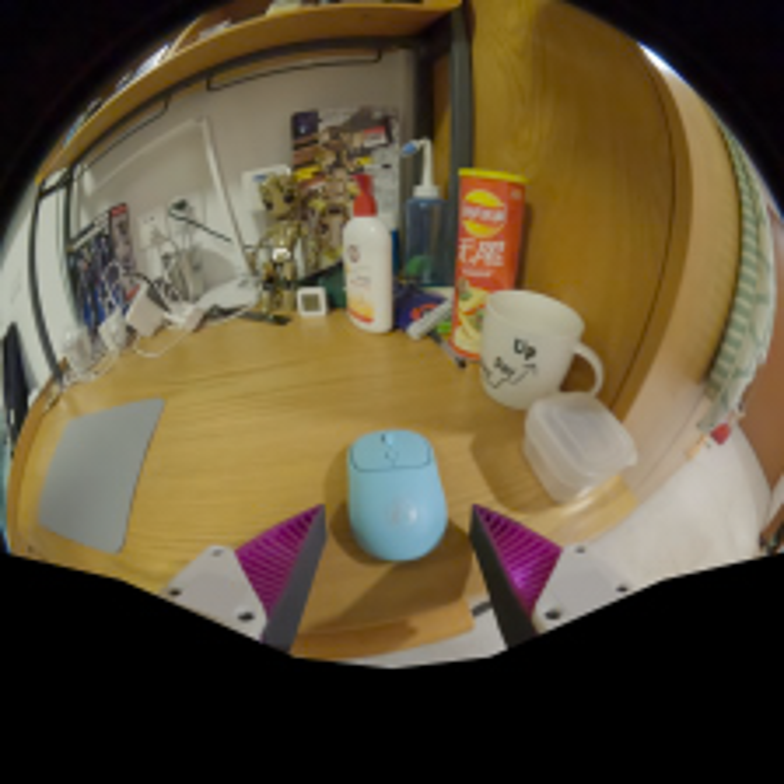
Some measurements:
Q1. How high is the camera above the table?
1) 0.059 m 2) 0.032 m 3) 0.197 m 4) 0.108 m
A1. 3) 0.197 m

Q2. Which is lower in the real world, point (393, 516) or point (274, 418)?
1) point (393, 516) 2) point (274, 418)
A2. 2) point (274, 418)

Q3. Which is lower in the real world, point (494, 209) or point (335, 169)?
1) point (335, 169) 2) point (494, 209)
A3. 2) point (494, 209)

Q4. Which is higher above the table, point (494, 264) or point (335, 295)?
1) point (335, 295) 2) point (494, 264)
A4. 2) point (494, 264)

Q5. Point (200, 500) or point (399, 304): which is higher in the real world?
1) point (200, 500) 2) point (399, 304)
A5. 2) point (399, 304)

